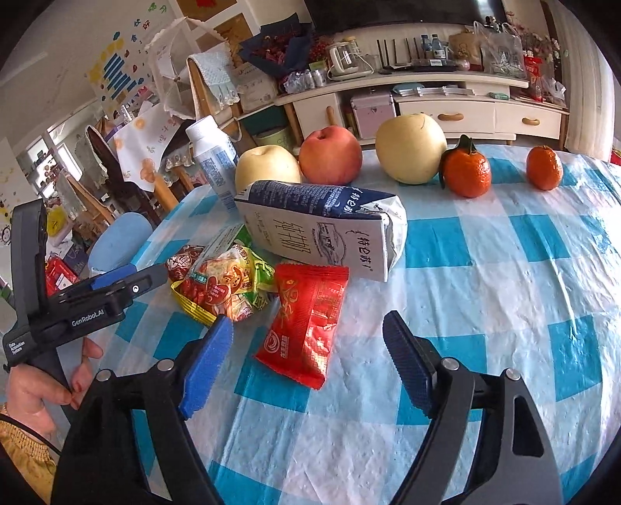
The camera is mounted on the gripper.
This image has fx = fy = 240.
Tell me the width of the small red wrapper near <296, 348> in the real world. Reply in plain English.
About 4 cm.
